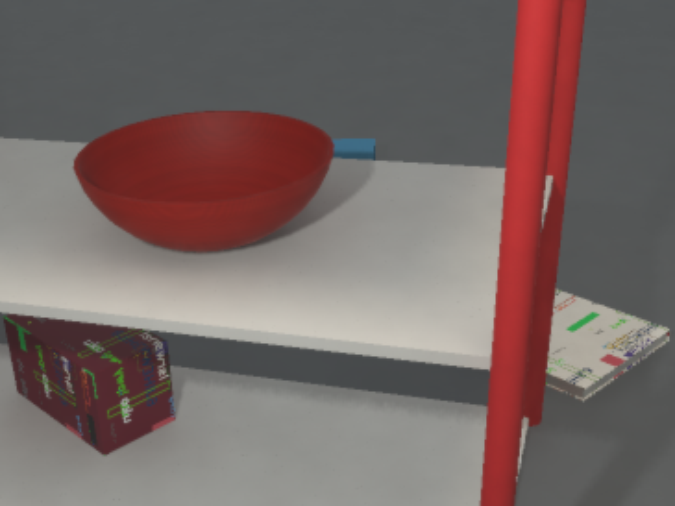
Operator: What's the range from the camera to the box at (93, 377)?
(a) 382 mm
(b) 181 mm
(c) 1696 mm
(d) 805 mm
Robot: (d) 805 mm
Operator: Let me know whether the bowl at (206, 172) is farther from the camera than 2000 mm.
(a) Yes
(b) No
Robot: (b) No
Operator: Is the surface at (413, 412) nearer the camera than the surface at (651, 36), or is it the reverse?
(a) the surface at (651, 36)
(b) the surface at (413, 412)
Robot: (b) the surface at (413, 412)
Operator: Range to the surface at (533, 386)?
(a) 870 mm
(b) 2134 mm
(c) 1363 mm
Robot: (a) 870 mm
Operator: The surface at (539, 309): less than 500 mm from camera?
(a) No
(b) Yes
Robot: (a) No
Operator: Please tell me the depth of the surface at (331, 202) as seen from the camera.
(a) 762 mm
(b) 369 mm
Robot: (a) 762 mm
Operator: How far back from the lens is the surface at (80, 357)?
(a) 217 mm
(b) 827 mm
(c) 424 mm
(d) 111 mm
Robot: (b) 827 mm
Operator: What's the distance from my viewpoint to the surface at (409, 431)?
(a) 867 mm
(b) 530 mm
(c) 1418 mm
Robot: (a) 867 mm
